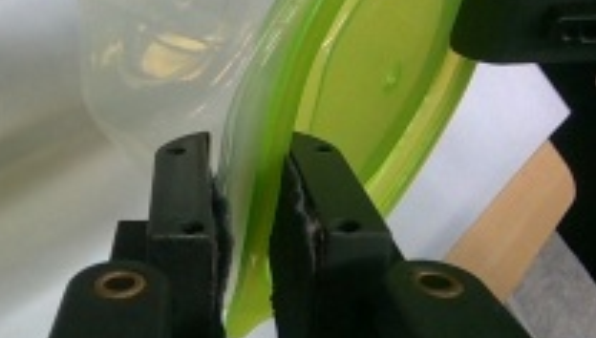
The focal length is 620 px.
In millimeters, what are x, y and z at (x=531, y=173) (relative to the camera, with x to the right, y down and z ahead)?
(166, 3, 490)

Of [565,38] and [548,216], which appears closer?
[565,38]

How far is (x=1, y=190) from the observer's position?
21.7 cm

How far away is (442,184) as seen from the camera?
386mm

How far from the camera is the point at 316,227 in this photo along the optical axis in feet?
0.271

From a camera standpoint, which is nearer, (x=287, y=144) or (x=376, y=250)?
(x=376, y=250)

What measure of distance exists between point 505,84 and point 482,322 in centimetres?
43.7

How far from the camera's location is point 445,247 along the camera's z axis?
365 millimetres

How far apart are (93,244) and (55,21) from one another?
0.103 meters

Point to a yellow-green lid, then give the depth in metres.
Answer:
[379, 55], 0.160 metres

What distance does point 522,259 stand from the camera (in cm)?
44.2

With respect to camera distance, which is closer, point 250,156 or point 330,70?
point 250,156

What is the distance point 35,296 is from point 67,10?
0.433 ft

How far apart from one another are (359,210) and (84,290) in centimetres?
3.7

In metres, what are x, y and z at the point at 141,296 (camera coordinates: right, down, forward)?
(-0.017, 0.014, 0.066)

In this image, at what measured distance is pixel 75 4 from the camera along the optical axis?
0.272 m

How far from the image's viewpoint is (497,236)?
43.2 centimetres

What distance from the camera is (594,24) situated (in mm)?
147
